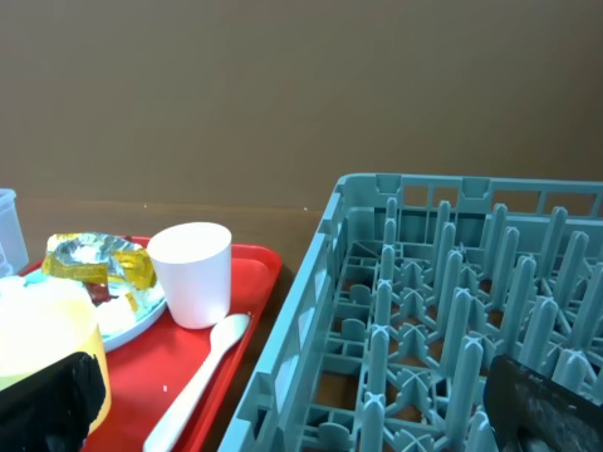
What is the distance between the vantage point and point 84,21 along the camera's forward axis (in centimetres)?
58.3

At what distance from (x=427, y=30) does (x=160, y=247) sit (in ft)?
1.374

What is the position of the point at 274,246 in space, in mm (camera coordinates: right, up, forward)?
(-36, -27, 539)

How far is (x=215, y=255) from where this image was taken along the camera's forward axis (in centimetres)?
34.6

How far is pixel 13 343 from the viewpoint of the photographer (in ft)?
0.888

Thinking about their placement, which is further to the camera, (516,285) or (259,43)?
(259,43)

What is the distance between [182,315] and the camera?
0.372 m

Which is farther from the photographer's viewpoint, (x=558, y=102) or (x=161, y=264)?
(x=558, y=102)

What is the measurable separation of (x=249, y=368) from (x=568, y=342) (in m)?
0.260

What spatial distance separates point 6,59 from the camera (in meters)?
0.629

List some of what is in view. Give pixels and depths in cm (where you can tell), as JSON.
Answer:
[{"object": "spoon", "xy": [205, 373], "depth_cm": 32.7}, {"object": "rack wall", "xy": [307, 314]}]

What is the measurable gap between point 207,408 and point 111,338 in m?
0.114

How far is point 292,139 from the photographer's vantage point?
60.6 centimetres

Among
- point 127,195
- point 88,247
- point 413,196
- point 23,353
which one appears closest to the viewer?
point 23,353

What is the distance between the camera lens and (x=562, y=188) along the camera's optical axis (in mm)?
424

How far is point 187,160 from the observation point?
650 mm

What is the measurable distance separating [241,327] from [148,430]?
0.373 feet

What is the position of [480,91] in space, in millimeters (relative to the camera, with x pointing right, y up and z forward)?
(233, 176, 534)
